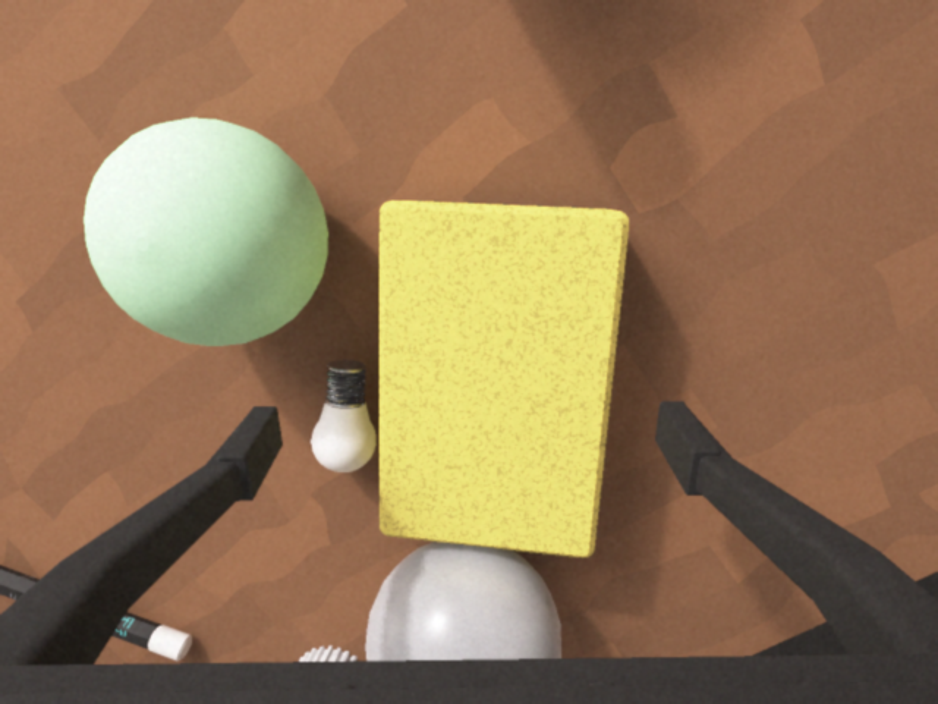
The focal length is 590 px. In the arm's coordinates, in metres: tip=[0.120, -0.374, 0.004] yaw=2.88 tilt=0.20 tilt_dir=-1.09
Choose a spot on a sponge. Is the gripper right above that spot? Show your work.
Sponge: pixel (497, 371)
Going straight down, the gripper lands at: (475, 405)
Gap right in the image ≈ 0.006 m
Gap up in the image ≈ 0.011 m
Image right, in the arm's axes = (cos(yaw), sin(yaw)) = (cos(2.88), sin(2.88)) = (-0.966, 0.259)
Image up, in the arm's axes = (-sin(yaw), cos(yaw)) = (-0.259, -0.966)
Move = gap right × image right + gap up × image up = 0.006 × (-0.966, 0.259) + 0.011 × (-0.259, -0.966) = (-0.009, -0.009) m
Target = tip + move = (0.120, -0.374) + (-0.009, -0.009) = (0.111, -0.383) m
Length of the move = √((-0.009)² + (-0.009)²) = 0.013 m
Lined up (within 0.02 m)? 0.013 < 0.02, so yes
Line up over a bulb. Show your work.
Bulb: pixel (345, 420)
Going straight down, the gripper lands at: (475, 405)
Gap right in the image ≈ -0.048 m
Gap up in the image ≈ -0.013 m
Image right, in the arm's axes = (cos(yaw), sin(yaw)) = (cos(2.88), sin(2.88)) = (-0.966, 0.259)
Image up, in the arm's axes = (-sin(yaw), cos(yaw)) = (-0.259, -0.966)
Move = gap right × image right + gap up × image up = -0.048 × (-0.966, 0.259) + (-0.013) × (-0.259, -0.966) = (0.050, 0.000) m
Target = tip + move = (0.120, -0.374) + (0.050, 0.000) = (0.170, -0.374) m
Length of the move = √(0.050² + 0.000²) = 0.050 m
Lined up to begin with (within 0.02 m)? 0.050 ≥ 0.02, so no
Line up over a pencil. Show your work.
Pencil: pixel (128, 629)
Going straight down, the gripper lands at: (475, 405)
Gap right in the image ≈ -0.155 m
Gap up in the image ≈ -0.117 m
Image right, in the arm's axes = (cos(yaw), sin(yaw)) = (cos(2.88), sin(2.88)) = (-0.966, 0.259)
Image up, in the arm's axes = (-sin(yaw), cos(yaw)) = (-0.259, -0.966)
Move = gap right × image right + gap up × image up = -0.155 × (-0.966, 0.259) + (-0.117) × (-0.259, -0.966) = (0.180, 0.073) m
Target = tip + move = (0.120, -0.374) + (0.180, 0.073) = (0.300, -0.301) m
Length of the move = √(0.180² + 0.073²) = 0.194 m
Lined up to begin with (within 0.02 m)? 0.194 ≥ 0.02, so no
